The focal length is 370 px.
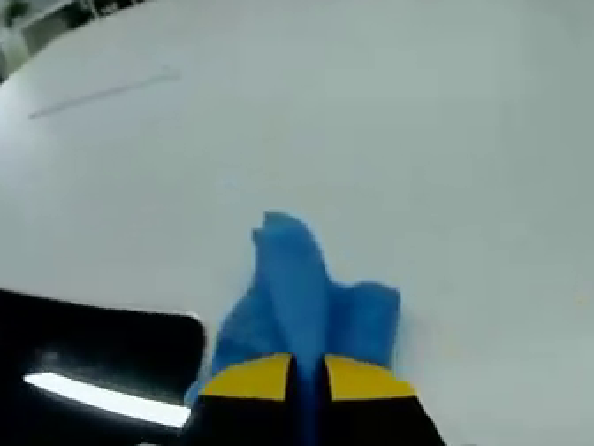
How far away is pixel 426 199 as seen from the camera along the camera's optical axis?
0.214 meters

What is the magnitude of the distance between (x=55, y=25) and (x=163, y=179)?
4321 millimetres

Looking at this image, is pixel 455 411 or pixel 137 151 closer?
pixel 455 411

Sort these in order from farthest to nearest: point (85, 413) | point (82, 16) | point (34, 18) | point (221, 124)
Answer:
point (82, 16) → point (34, 18) → point (221, 124) → point (85, 413)

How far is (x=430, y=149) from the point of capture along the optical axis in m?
0.241

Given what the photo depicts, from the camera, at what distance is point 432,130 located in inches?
10.02

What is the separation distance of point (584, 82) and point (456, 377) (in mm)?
313

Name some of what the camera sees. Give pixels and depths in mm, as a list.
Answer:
- crumpled blue cleaning cloth (296, 289): 127 mm

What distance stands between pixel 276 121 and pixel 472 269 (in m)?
0.195

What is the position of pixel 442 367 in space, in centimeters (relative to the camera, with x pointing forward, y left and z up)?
(14.9, -6.4, -6.5)

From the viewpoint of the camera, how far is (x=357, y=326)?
11.8 cm

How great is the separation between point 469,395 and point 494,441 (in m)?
0.025

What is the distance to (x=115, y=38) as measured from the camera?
2.183 ft

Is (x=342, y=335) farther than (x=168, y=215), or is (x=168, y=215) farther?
(x=168, y=215)

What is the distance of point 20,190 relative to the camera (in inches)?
12.68

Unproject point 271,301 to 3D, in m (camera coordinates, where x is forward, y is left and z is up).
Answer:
(0.128, 0.009, -0.027)

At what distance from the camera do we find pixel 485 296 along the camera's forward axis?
0.543 ft

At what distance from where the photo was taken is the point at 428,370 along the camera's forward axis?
0.491 feet
